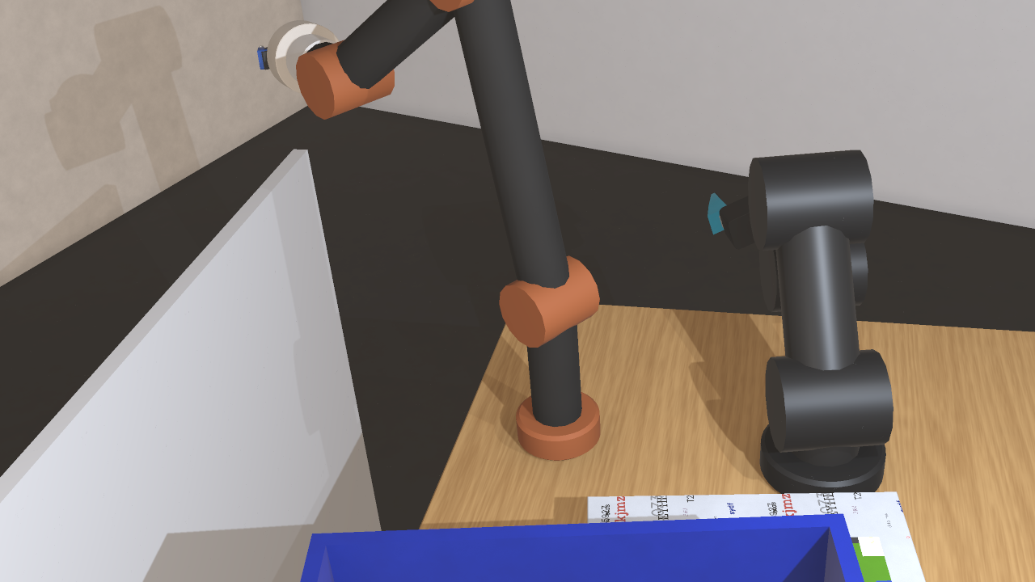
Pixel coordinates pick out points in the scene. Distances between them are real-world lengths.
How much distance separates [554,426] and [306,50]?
496 mm

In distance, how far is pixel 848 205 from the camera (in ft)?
3.67

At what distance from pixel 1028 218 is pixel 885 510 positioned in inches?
90.07

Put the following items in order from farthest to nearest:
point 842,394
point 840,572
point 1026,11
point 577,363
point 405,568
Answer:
point 1026,11, point 577,363, point 842,394, point 405,568, point 840,572

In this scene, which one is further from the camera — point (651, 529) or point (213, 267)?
point (213, 267)

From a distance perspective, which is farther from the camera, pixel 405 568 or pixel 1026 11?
pixel 1026 11

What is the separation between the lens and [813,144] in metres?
3.28

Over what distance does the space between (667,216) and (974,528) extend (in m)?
2.22

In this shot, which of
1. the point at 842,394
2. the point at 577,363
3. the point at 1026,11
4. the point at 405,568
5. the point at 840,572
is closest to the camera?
the point at 840,572

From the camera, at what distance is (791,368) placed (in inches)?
44.34

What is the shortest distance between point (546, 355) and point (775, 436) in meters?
0.25

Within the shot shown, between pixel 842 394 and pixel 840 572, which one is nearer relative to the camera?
pixel 840 572

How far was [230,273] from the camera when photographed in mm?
1305

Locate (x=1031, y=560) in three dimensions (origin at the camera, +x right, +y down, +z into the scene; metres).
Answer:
(0.487, 0.256, 1.073)

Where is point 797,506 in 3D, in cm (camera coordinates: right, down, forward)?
(26.7, 20.5, 107.8)

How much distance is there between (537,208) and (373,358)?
1736 mm

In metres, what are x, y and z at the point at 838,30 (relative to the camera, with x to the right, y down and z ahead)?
(0.872, -0.709, 3.076)

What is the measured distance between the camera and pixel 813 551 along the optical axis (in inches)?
33.20

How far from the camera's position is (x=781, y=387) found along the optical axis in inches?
43.96

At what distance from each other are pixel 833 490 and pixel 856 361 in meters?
0.13

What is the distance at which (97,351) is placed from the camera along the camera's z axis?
2.92 m

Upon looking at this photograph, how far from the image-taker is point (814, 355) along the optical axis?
3.686 feet

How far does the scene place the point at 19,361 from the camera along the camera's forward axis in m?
2.90
